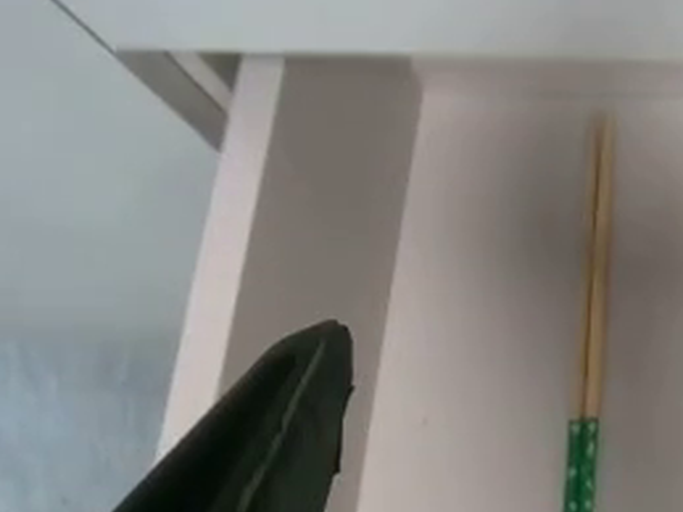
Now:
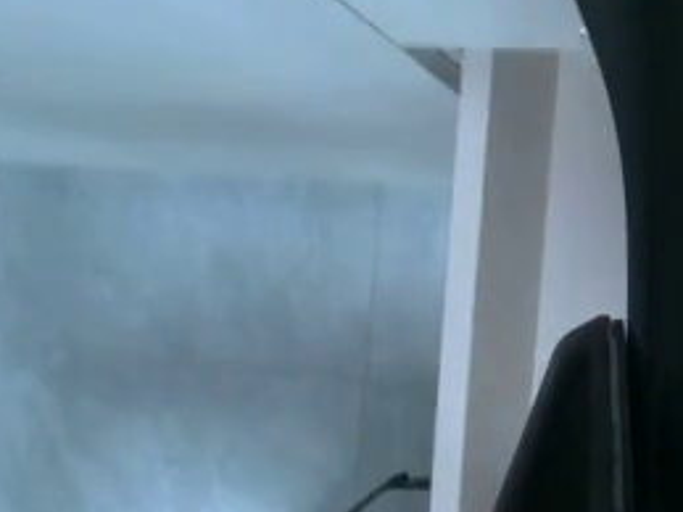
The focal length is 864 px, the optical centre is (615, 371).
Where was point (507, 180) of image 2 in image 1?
[295, 283]
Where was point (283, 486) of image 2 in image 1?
out of view
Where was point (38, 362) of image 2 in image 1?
out of view
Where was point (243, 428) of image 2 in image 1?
out of view
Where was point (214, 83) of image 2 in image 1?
out of view
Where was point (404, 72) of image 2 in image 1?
[140, 110]
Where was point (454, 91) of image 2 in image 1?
[232, 159]
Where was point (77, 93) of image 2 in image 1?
out of view
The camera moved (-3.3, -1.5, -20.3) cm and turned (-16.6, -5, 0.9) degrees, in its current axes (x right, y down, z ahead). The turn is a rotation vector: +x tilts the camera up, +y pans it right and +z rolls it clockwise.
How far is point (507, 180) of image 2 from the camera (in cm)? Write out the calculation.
Same point in image 1: (295, 283)
Lens distortion: small
Without the rotation = (295, 283) rotated by (16.6, 5, -0.9) degrees = (355, 26)
Disparity in y = 26 - 180 = -154 px
Pixels from centre = 26 - 371 = -345 px
Depth = (focal length * move down - pixels from centre * move ahead) / disparity = (864 * (-1.5) - (-345) * (-20.3)) / (-154) = (-1296 - 7003.5) / (-154) = -8299.5 / (-154) = 53.9 cm
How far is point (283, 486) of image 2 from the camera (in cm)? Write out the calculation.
Same point in image 1: out of view, so can't triangulate
Estimated depth ≈ 111.3 cm
